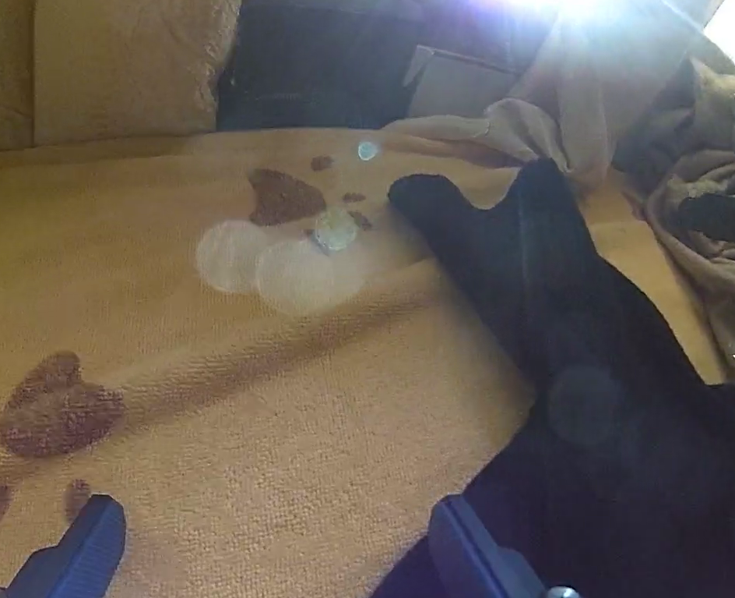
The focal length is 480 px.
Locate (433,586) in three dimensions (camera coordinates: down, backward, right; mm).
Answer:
(78, -116, 22)

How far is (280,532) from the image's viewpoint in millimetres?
118

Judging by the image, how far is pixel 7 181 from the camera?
0.581ft

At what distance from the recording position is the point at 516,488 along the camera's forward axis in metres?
0.14

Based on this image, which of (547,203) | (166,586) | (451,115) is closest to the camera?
(166,586)

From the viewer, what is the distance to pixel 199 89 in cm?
20.8

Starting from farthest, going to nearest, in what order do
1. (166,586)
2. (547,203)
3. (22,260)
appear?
(547,203)
(22,260)
(166,586)

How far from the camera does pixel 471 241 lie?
0.20m

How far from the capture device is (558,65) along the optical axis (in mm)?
245

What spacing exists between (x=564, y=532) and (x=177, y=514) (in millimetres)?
119

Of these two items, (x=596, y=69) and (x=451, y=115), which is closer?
(x=596, y=69)

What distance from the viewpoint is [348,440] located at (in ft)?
0.47

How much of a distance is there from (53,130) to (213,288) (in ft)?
0.42

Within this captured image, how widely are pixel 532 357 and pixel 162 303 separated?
137 millimetres

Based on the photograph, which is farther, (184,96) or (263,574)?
(184,96)

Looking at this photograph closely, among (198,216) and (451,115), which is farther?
(451,115)

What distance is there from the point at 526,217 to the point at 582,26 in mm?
127

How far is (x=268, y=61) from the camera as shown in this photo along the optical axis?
0.22 metres

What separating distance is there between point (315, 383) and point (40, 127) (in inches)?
7.25

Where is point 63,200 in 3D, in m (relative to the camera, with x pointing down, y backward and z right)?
(-0.048, -0.177, -0.130)

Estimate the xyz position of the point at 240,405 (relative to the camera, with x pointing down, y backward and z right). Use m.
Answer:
(0.032, -0.140, -0.039)

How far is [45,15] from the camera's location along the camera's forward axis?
13.9 cm
